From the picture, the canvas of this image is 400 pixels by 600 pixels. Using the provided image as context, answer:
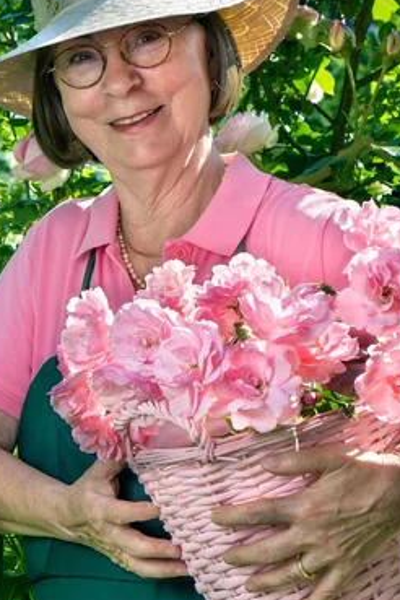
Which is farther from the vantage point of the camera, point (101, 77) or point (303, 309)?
point (101, 77)

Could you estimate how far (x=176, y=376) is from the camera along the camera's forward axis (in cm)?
154

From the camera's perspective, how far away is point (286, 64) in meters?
2.87

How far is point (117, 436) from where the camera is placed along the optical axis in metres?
1.78

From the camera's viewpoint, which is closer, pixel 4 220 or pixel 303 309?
pixel 303 309

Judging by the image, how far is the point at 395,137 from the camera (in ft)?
8.83

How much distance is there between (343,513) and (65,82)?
0.85 meters

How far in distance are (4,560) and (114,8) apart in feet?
3.97

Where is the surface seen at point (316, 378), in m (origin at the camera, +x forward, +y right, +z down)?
(1.62, 0.13, 0.09)

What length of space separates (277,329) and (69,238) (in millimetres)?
775

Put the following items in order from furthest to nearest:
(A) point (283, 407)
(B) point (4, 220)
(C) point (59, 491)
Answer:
1. (B) point (4, 220)
2. (C) point (59, 491)
3. (A) point (283, 407)

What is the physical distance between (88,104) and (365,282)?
0.67m

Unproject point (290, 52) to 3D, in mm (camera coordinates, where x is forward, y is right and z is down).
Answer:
(2790, 177, -484)

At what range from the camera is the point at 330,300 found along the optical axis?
163cm

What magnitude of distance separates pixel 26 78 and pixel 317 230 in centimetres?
62

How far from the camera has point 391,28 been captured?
2.99 m

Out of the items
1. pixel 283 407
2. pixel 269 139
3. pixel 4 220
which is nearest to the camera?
pixel 283 407

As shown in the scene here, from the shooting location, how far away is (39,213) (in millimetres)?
3037

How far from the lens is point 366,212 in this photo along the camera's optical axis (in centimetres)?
174

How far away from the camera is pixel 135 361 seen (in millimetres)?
1582

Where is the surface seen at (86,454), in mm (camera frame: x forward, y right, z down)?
(2034, -162, 222)

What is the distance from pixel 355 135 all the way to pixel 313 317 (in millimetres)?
1102
